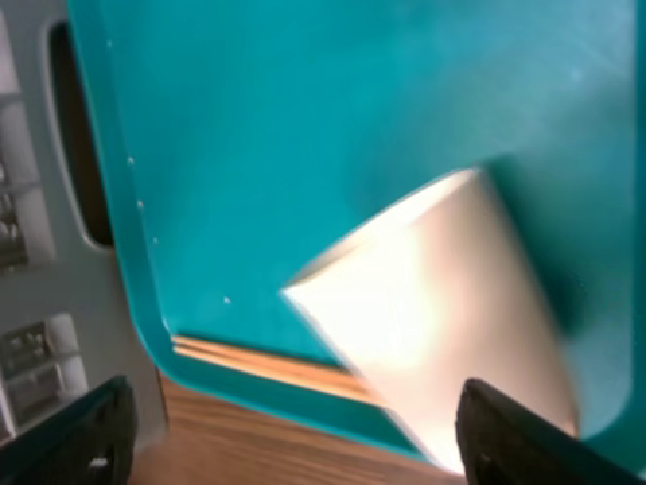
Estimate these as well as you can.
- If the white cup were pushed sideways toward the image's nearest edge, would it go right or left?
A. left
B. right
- B
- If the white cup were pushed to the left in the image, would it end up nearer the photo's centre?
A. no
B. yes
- B
